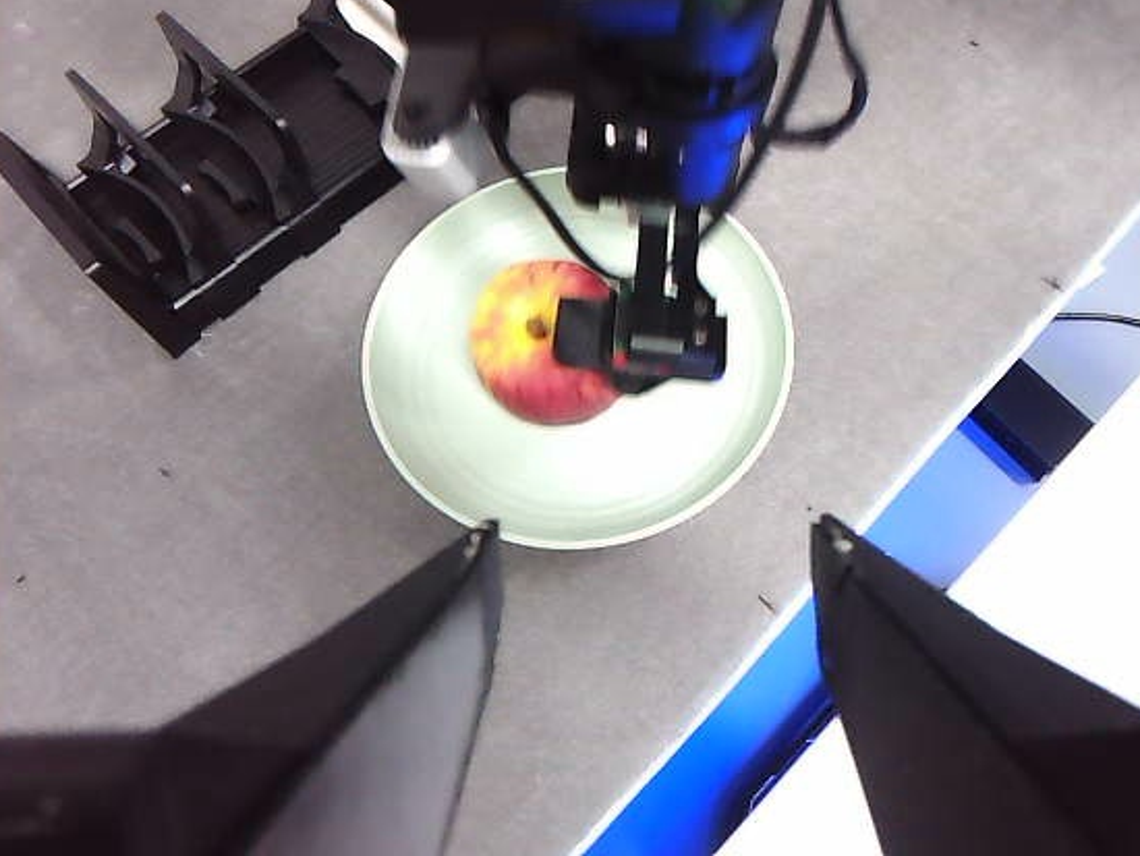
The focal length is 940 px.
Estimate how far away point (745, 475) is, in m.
0.436
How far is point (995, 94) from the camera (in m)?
0.527
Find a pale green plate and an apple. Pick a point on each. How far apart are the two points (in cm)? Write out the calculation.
Pale green plate: pixel (616, 477), depth ≈ 43.0 cm
Apple: pixel (510, 336), depth ≈ 39.0 cm
Gap in the image plane ≈ 7.6 cm
Depth gap = 43.0 − 39.0 = 4.0 cm
Total distance = √(gap in the image plane² + depth gap²) = √(7.6² + 4.0²) = 8.6 cm
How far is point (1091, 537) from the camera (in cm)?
42.1
